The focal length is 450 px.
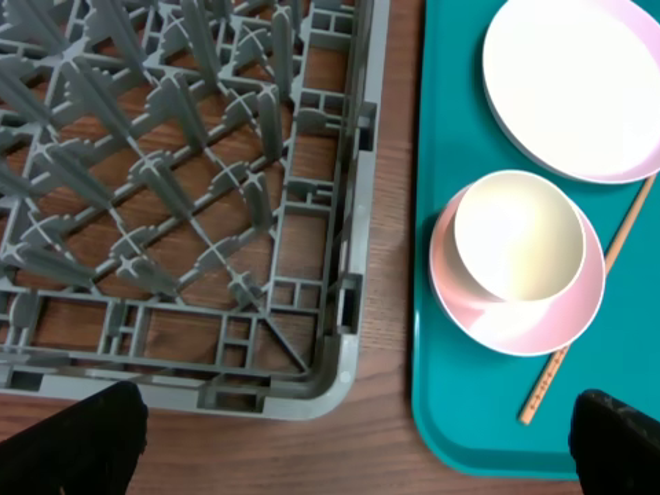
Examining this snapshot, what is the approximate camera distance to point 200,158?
32.6 centimetres

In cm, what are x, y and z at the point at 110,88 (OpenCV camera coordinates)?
(-15.3, -11.1, 32.3)

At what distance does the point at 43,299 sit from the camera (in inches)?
11.54

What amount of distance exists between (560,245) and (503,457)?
0.152m

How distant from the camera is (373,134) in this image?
0.235m

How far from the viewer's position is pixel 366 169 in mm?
230

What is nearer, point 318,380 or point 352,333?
point 352,333

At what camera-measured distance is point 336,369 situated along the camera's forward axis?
0.693 feet

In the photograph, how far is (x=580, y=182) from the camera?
348 mm

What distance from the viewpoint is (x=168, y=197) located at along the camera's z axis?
0.262 metres

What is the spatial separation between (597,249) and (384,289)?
0.146 m

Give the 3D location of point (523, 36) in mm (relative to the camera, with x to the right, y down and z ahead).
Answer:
(164, -179, 367)

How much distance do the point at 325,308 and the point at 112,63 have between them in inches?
8.95

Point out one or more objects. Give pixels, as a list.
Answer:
- dish rack (140,194)

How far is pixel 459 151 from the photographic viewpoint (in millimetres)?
347

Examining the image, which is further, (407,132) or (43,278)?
(407,132)

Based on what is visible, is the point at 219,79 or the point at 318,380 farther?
the point at 219,79

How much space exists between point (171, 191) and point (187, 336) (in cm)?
9.9
